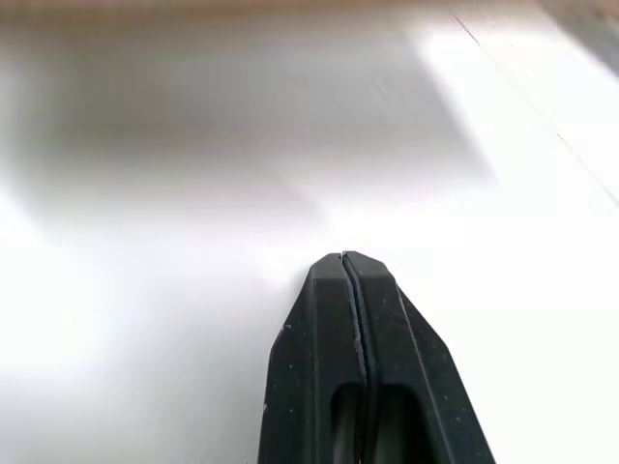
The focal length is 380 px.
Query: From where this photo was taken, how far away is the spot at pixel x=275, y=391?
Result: Maybe 5.7 centimetres.
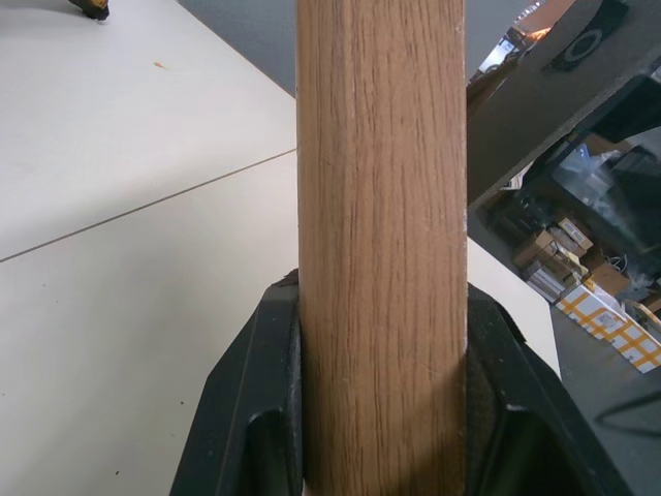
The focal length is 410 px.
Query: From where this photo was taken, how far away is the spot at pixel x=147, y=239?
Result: Maybe 25.8 centimetres.
